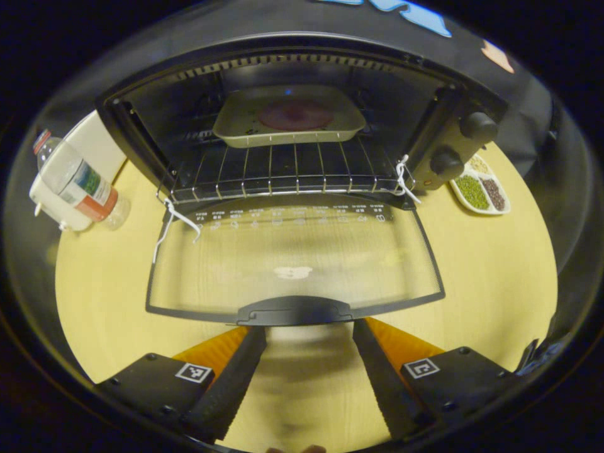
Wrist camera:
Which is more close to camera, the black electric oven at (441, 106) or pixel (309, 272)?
black electric oven at (441, 106)
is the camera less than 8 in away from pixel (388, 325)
yes
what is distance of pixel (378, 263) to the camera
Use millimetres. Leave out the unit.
187
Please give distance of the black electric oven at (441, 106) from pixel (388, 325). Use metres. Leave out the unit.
0.194
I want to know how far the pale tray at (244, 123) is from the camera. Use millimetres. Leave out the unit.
200
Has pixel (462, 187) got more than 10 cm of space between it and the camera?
yes
